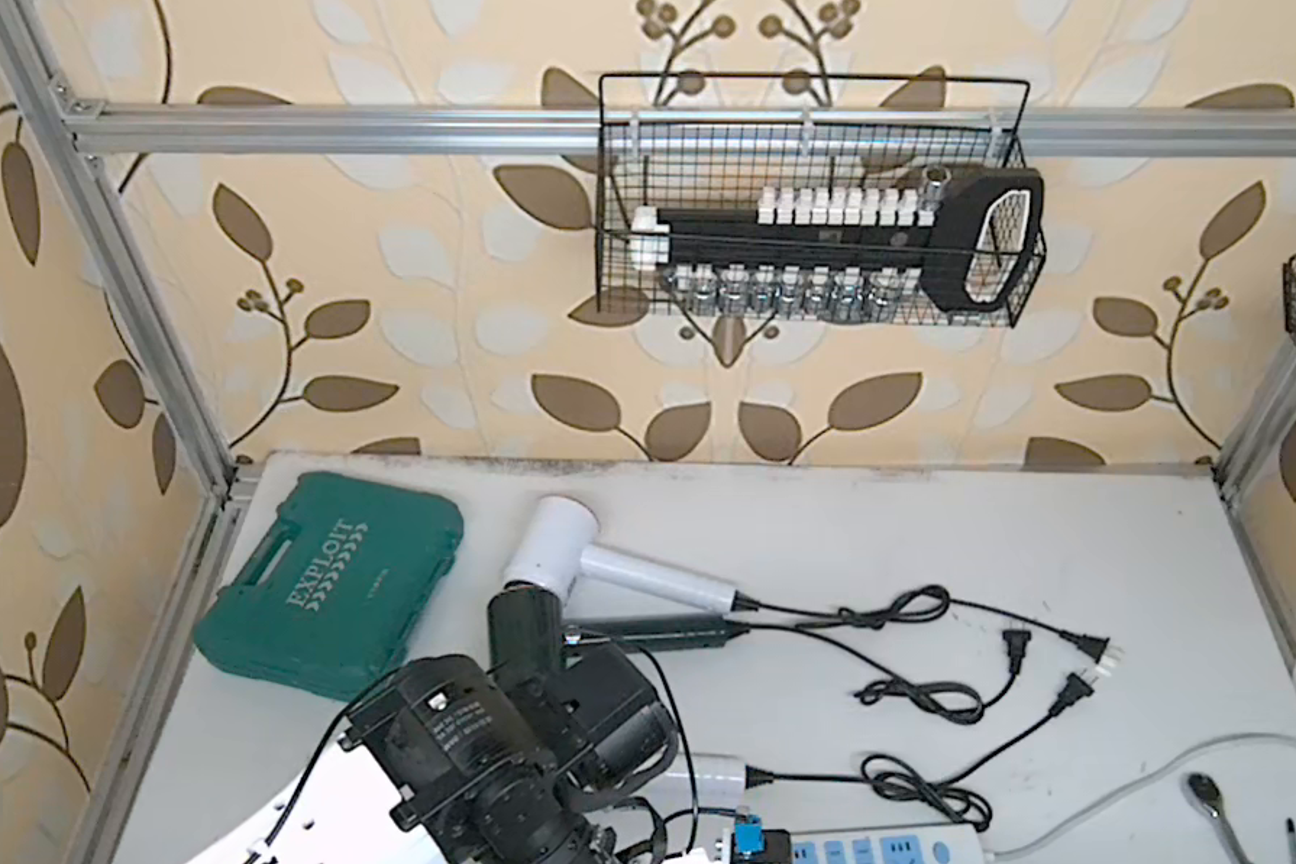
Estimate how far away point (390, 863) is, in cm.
43.9
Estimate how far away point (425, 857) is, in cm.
44.8
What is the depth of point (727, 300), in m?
0.896
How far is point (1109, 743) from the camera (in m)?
1.002
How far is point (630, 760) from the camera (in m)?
0.546
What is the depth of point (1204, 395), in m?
1.175
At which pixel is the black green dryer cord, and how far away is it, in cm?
(941, 699), 103.2 cm
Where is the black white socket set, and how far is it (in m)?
(962, 236), 0.848 m
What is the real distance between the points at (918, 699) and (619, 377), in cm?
47.2
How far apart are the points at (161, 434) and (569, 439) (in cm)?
44.5
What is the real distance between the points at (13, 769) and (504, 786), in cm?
66.7
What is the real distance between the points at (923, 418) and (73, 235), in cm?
88.5
